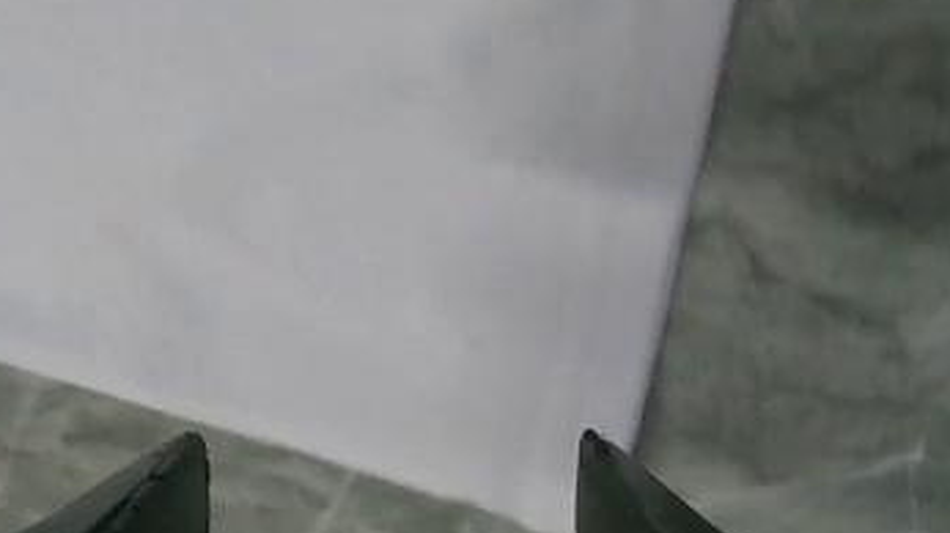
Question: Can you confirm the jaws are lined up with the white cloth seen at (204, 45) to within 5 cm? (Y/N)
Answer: Y

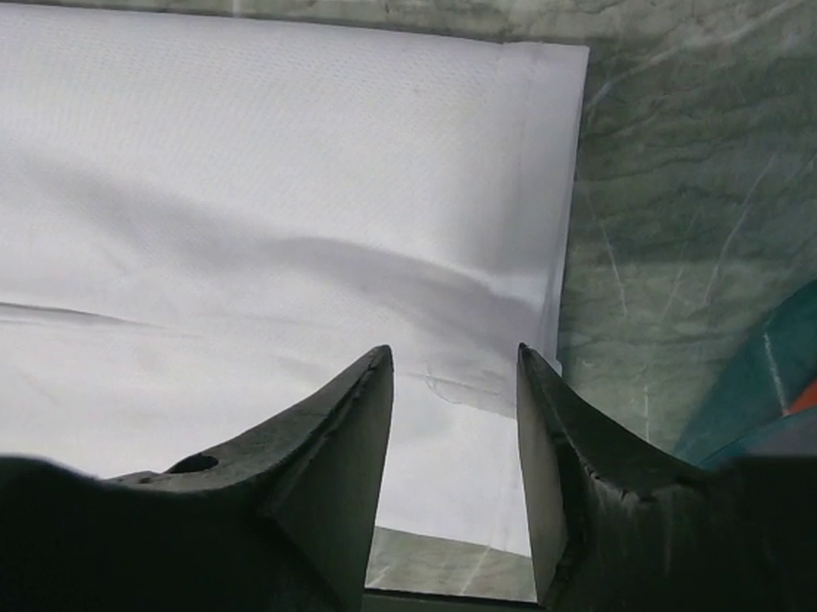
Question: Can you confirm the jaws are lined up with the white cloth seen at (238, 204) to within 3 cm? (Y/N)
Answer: N

